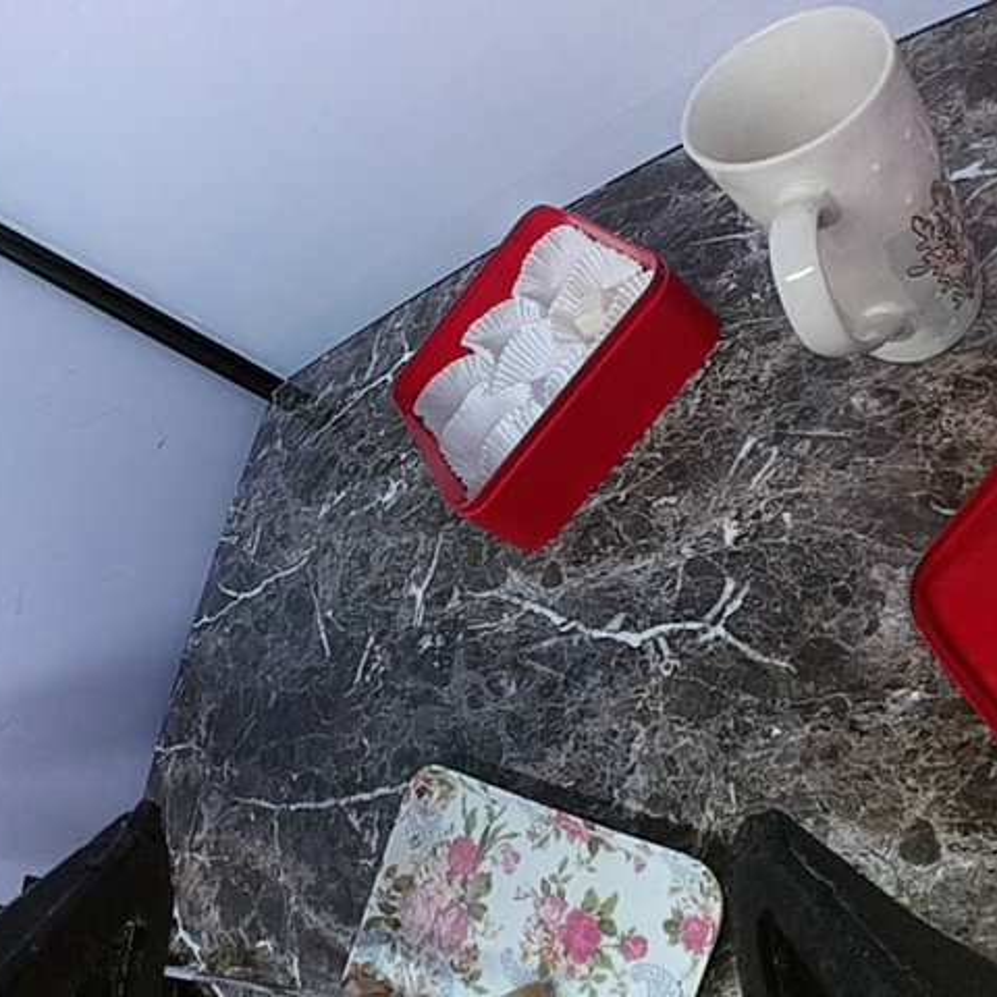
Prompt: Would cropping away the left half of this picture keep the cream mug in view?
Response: yes

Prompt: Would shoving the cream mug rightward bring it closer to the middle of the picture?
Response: no

